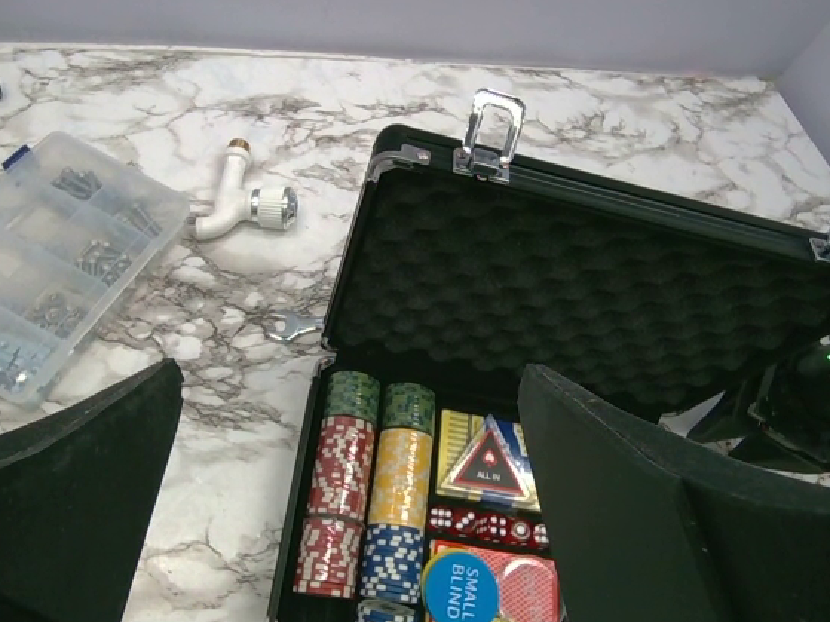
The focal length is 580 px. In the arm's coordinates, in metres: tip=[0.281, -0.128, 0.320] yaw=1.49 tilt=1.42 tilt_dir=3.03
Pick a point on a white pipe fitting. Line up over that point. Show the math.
White pipe fitting: pixel (269, 207)
Going straight down, the gripper lands at: (271, 553)
Error right in the picture ~ -0.028 m
Error up in the picture ~ 0.274 m
Picture right, in the arm's axes = (cos(yaw), sin(yaw)) = (cos(1.49), sin(1.49)) = (0.081, 0.997)
Picture up, in the arm's axes = (-sin(yaw), cos(yaw)) = (-0.997, 0.081)
Move = error right * picture right + error up * picture up = -0.028 * (0.081, 0.997) + 0.274 * (-0.997, 0.081) = (-0.275, -0.006) m
Goal = tip + move = (0.281, -0.128) + (-0.275, -0.006) = (0.006, -0.134) m
Distance to move = sqrt((-0.275)**2 + (-0.006)**2) = 0.275 m
Already lined up (within 0.02 m)? 0.275 >= 0.02, so no
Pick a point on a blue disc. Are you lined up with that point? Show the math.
Blue disc: pixel (461, 590)
Going straight down, the gripper lands at: (271, 553)
Error right in the picture ~ 0.122 m
Error up in the picture ~ -0.024 m
Picture right, in the arm's axes = (cos(yaw), sin(yaw)) = (cos(1.49), sin(1.49)) = (0.081, 0.997)
Picture up, in the arm's axes = (-sin(yaw), cos(yaw)) = (-0.997, 0.081)
Move = error right * picture right + error up * picture up = 0.122 * (0.081, 0.997) + (-0.024) * (-0.997, 0.081) = (0.034, 0.120) m
Goal = tip + move = (0.281, -0.128) + (0.034, 0.120) = (0.315, -0.008) m
Distance to move = sqrt(0.034**2 + 0.120**2) = 0.125 m
Lined up (within 0.02 m)? 0.125 >= 0.02, so no
